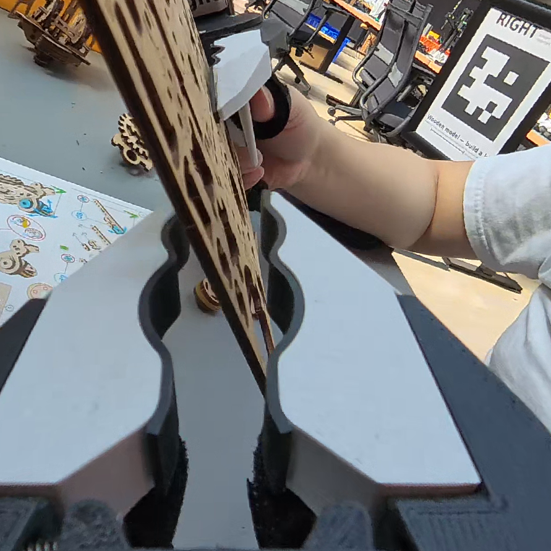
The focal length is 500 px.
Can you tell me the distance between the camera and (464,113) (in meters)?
0.983

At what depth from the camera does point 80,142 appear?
14.72 inches

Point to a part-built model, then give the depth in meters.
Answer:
(50,28), 0.423 meters

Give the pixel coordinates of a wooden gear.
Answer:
(130, 141)

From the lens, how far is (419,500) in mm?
67

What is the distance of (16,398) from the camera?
0.239ft

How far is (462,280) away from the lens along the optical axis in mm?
2751

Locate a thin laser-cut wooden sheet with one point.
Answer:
[149, 10]

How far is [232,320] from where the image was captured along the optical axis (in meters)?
0.121
